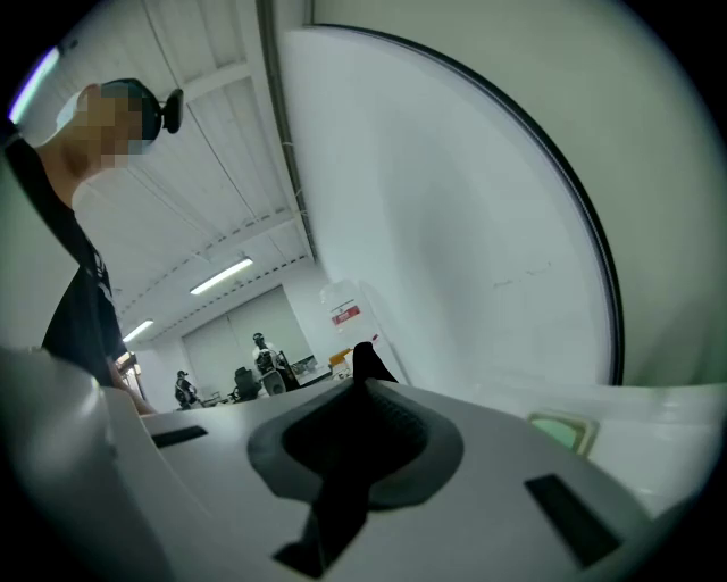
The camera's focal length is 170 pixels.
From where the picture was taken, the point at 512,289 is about 224 millimetres away.
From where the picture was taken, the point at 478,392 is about 380 millimetres away.
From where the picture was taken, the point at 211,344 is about 3487 millimetres away.
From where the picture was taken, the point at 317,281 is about 3815 millimetres away.
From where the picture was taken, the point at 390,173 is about 384 millimetres away.
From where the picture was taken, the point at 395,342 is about 966 millimetres away.
